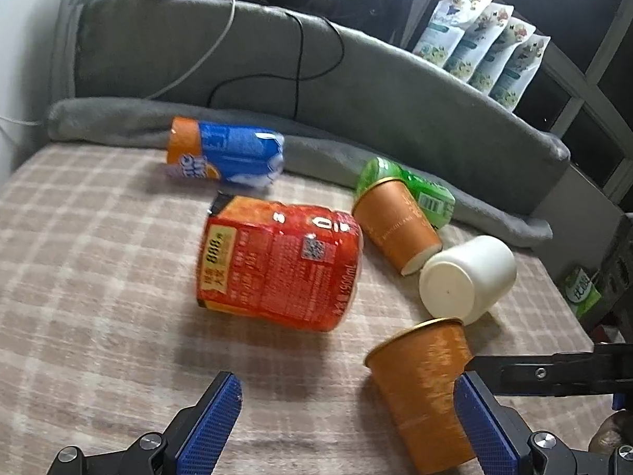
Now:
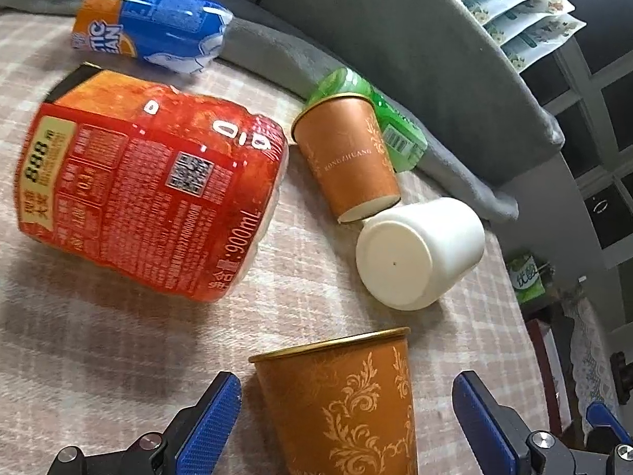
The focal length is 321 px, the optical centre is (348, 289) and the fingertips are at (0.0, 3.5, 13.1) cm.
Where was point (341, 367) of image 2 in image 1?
[422, 341]
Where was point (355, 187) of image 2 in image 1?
[408, 246]
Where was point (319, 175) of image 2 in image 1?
[380, 244]
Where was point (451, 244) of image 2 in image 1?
[482, 268]
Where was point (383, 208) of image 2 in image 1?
[431, 255]
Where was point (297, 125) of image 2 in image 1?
[355, 211]
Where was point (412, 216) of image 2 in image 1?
[453, 254]
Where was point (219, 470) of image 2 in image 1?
[346, 442]
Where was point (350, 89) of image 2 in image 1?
[385, 174]
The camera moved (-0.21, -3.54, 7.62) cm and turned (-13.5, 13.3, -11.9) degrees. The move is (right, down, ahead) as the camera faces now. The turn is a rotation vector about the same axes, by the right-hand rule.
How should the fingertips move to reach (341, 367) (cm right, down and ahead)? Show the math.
Same point in image 1: (422, 341)
Lens distortion: small
With the camera's turn undone = (422, 341) rotated by (13.5, -13.3, 11.9) degrees = (342, 271)
Parallax in y = 271 - 367 = -96 px
Pixels from centre = 271 - 289 = -18 px
Depth = (focal length * move down - pixels from centre * move ahead) / parallax = (321 * (-3.54) - (-18) * 7.62) / (-96) = (-1136.34 - (-137.16)) / (-96) = -999.18 / (-96) = 10.4 cm
Right of the camera = (x - centre x) * depth / focal length = (341 - 348) * 10.4 / 321 = -0.2 cm
Down from the camera = (y - centre y) * depth / focal length = (367 - 289) * 10.4 / 321 = 2.5 cm
Offset = (right, down, depth) - fingertips = (-0.2, 2.5, 10.4) - (0.0, 3.5, 13.1) = (-0.2, -1.0, -2.7) cm
Would closing now pinch that exact spot? maybe
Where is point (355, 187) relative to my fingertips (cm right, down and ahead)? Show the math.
Same point in image 1: (408, 246)
Lens distortion: too large to triangulate
Estimated depth ~ 20.9 cm
Right of the camera ~ 0.5 cm
Down from the camera ~ -6.9 cm
Offset = (right, down, depth) - fingertips = (0.5, -6.9, 20.9) - (0.0, 3.5, 13.1) = (0.5, -10.4, 7.8) cm
Would closing now pinch that exact spot? no
